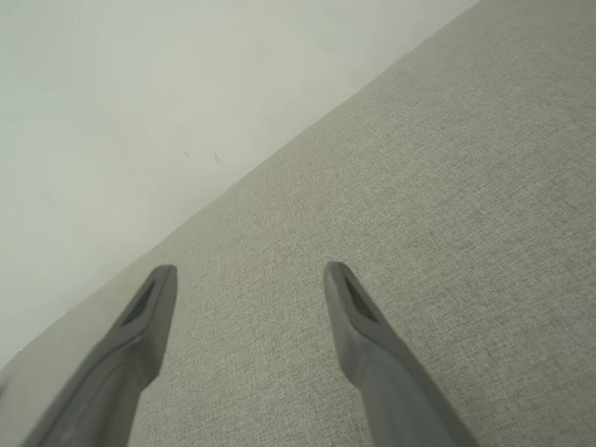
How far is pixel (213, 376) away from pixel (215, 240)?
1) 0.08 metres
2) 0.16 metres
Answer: 2)
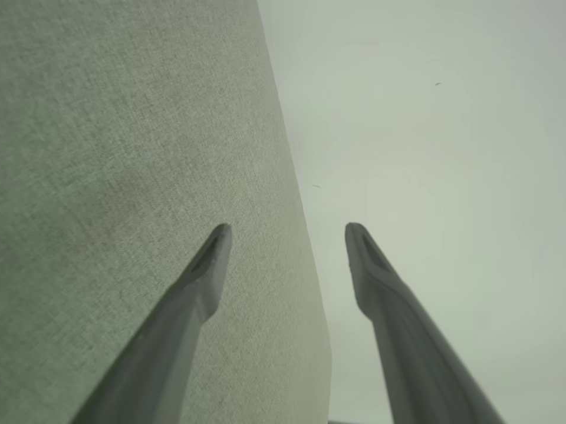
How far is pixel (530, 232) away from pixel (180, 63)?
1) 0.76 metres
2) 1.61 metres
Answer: 1)
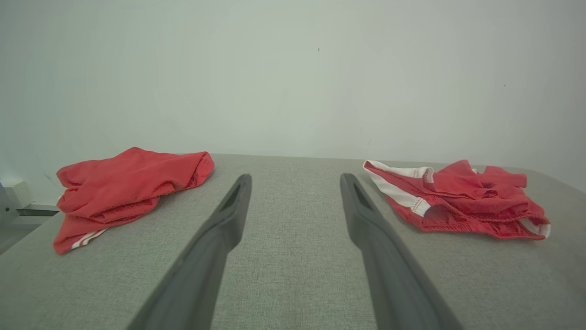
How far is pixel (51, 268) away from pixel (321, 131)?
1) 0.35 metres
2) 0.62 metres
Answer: 2)
